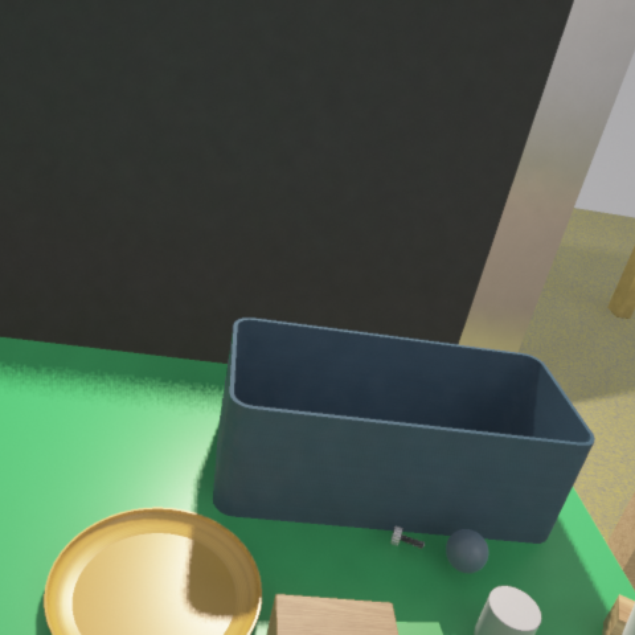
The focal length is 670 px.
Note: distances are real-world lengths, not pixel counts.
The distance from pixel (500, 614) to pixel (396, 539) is 133 mm.
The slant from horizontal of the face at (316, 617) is 0 degrees.
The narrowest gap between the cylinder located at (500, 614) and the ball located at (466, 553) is 42 mm.
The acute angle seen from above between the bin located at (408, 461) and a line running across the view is 5 degrees.
